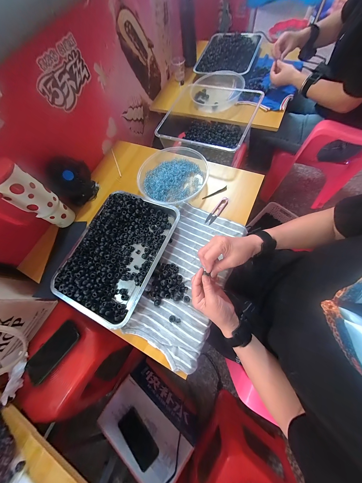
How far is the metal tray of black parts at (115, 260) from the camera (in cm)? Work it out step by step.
Edges: (142, 197), (82, 313)
Real size across the view ≈ 36.1 cm
Size in pixels = √((142 - 82)² + (313 - 197)²) = 131 px
Focal length ≈ 160 px
Depth = focal length · real size / size in pixels = 160 · 36.1 / 131 = 44.1 cm
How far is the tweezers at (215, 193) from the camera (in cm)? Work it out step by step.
Edges: (202, 199), (227, 187)
Real size across the view ≈ 8.7 cm
Size in pixels = √((227 - 202)² + (199 - 187)²) = 28 px
Depth = focal length · real size / size in pixels = 160 · 8.7 / 28 = 49.7 cm
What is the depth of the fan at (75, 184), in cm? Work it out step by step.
Edges: (56, 156), (84, 205)
Real size across the view ≈ 18.1 cm
Size in pixels = √((84 - 56)² + (205 - 156)²) = 56 px
Depth = focal length · real size / size in pixels = 160 · 18.1 / 56 = 51.7 cm
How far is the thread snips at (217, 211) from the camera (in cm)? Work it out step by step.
Edges: (227, 198), (205, 224)
Real size across the view ≈ 10.1 cm
Size in pixels = √((227 - 205)² + (224 - 198)²) = 34 px
Depth = focal length · real size / size in pixels = 160 · 10.1 / 34 = 47.5 cm
